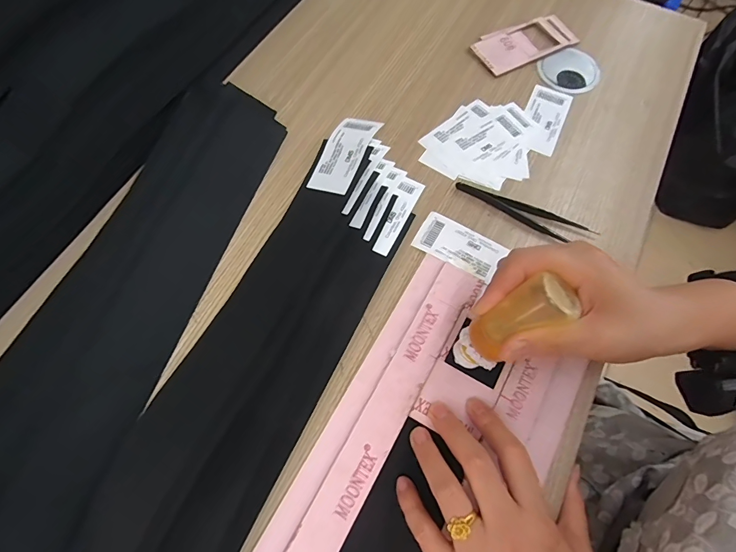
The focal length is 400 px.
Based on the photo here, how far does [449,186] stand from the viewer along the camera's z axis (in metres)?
0.37

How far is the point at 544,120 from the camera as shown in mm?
402

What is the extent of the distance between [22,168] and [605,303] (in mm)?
504

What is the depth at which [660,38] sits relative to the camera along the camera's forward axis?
1.468ft

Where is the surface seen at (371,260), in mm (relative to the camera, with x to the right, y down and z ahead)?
(3, -12, 324)

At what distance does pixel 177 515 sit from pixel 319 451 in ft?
0.31

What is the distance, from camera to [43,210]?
0.38 meters

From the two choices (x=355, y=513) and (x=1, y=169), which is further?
(x=1, y=169)

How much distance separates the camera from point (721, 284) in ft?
0.94

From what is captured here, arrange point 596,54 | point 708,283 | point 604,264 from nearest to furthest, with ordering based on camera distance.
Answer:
point 604,264 < point 708,283 < point 596,54

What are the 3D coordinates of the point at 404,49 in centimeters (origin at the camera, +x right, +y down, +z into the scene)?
(4.0, -24.6, 43.7)

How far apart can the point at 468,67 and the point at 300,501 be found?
433 millimetres

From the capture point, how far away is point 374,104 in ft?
1.34

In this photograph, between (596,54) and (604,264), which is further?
(596,54)

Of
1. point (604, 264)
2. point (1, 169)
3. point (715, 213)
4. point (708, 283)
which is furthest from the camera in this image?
point (715, 213)

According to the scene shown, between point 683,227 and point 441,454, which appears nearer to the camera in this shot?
point 441,454

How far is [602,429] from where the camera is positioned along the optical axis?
42.2cm

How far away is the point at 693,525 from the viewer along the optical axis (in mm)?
222

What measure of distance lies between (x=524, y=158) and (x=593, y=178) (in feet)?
0.22

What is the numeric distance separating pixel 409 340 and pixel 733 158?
1.23m

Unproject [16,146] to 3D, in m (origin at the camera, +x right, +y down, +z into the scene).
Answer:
(-0.330, -0.122, 0.377)

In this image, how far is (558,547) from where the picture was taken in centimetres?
22.9

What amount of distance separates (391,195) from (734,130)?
1.29m
